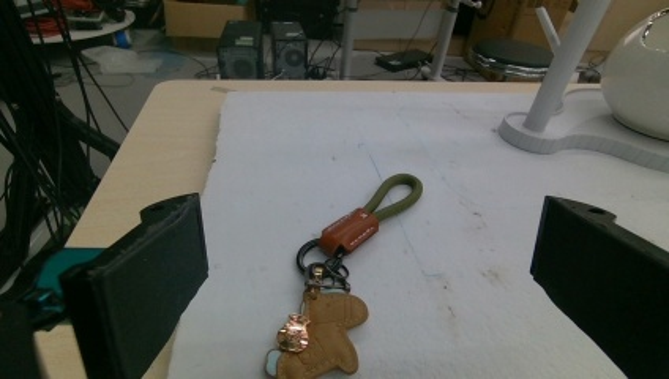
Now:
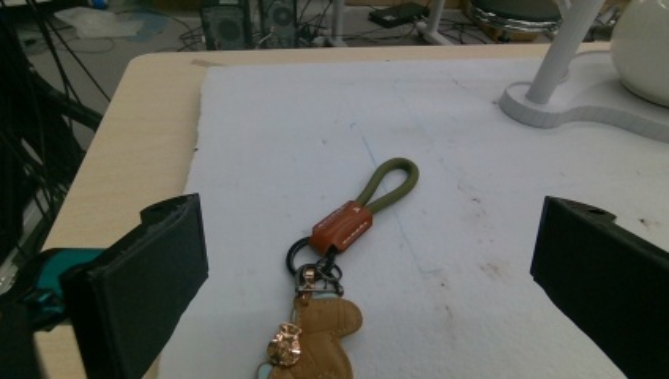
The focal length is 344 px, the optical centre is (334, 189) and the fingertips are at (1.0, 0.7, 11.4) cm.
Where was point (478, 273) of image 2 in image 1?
[480, 279]
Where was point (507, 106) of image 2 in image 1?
[505, 133]
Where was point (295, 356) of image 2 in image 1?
[303, 343]
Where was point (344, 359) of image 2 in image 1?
[351, 348]
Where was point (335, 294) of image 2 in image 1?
[342, 290]
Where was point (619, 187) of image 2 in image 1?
[614, 207]
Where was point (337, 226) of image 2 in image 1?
[346, 230]
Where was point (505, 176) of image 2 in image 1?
[504, 194]
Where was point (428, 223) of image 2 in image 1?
[431, 232]
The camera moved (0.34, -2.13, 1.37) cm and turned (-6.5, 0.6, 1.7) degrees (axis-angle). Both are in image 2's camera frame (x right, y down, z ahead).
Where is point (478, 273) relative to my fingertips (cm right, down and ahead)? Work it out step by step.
In image 1: (480, 279)
Lens distortion: small
With the camera's turn undone = (480, 279) rotated by (6.5, -0.6, -1.7) degrees = (475, 234)
Disparity in y = 234 - 273 = -39 px
Pixels from centre = 234 - 189 = 45 px
Depth = (focal length * move down - pixels from centre * move ahead) / disparity = (344 * (-2.13) - 45 * 1.37) / (-39) = (-732.72 - 61.65) / (-39) = -794.37 / (-39) = 20.4 cm
Right of the camera = (x - centre x) * depth / focal length = (478 - 334) * 20.4 / 344 = 8.5 cm
Down from the camera = (y - centre y) * depth / focal length = (273 - 189) * 20.4 / 344 = 5.0 cm
Offset = (right, down, depth) - fingertips = (8.5, 5.0, 20.4) - (1.0, 0.7, 11.4) = (7.5, 4.3, 9.0) cm
Between the fingers? no
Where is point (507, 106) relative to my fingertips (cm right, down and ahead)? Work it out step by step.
In image 1: (505, 133)
Lens distortion: small
With the camera's turn undone = (505, 133) rotated by (6.5, -0.6, -1.7) degrees = (503, 87)
Disparity in y = 87 - 106 = -19 px
Pixels from centre = 87 - 189 = -102 px
Depth = (focal length * move down - pixels from centre * move ahead) / disparity = (344 * (-2.13) - (-102) * 1.37) / (-19) = (-732.72 - (-139.74)) / (-19) = -592.98 / (-19) = 31.2 cm
Right of the camera = (x - centre x) * depth / focal length = (507 - 334) * 31.2 / 344 = 15.7 cm
Down from the camera = (y - centre y) * depth / focal length = (106 - 189) * 31.2 / 344 = -7.5 cm
Offset = (right, down, depth) - fingertips = (15.7, -7.5, 31.2) - (1.0, 0.7, 11.4) = (14.7, -8.2, 19.8) cm
Between the fingers? no
